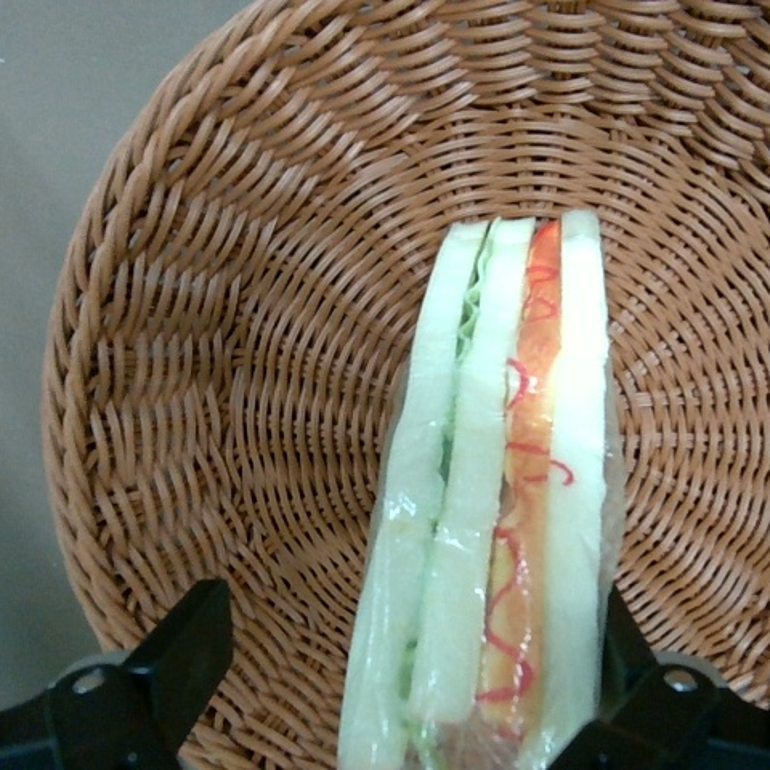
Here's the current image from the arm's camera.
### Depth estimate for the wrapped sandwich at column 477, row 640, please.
around 12.7 centimeters

